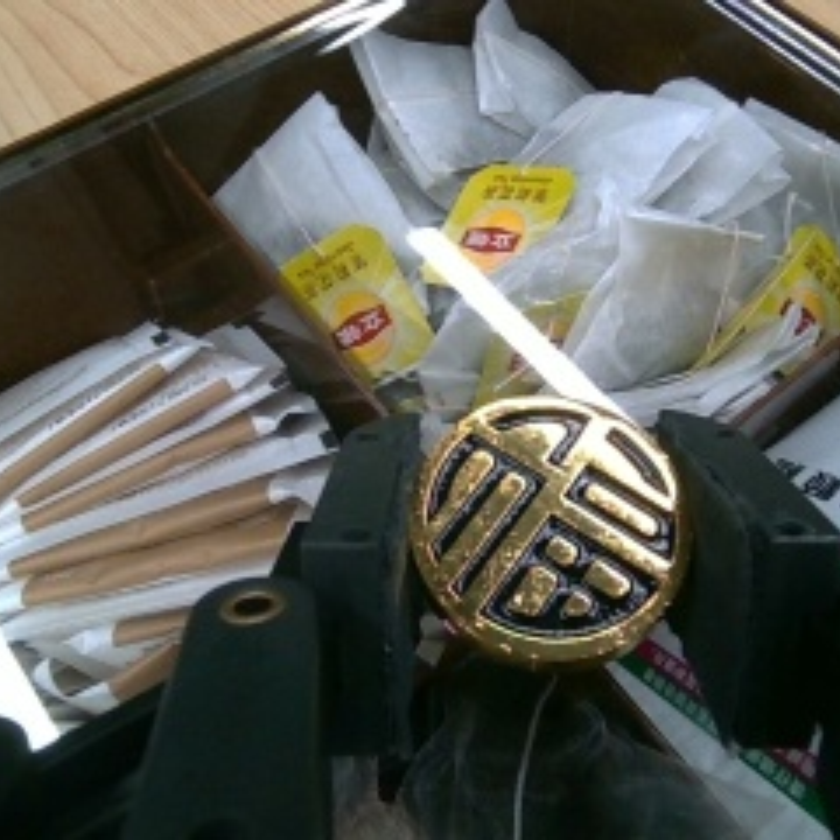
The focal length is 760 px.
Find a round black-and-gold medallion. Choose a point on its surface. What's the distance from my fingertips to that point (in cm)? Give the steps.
Where the fingertips would meet: pixel (535, 464), depth ~ 11.2 cm
Round black-and-gold medallion: pixel (551, 530), depth ~ 8.5 cm
Forward = object depth - fingertip depth = 8.5 - 11.2 = -2.7 cm
Right of the fingertips ~ 0.0 cm
Down from the fingertips ~ 0.6 cm
Straight-line distance = sqrt(forward**2 + right**2 + down**2) = sqrt((-2.7)**2 + 0.0**2 + 0.6**2) = 2.8 cm
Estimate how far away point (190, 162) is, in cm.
16.6
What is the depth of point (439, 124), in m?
0.172
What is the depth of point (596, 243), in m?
0.141
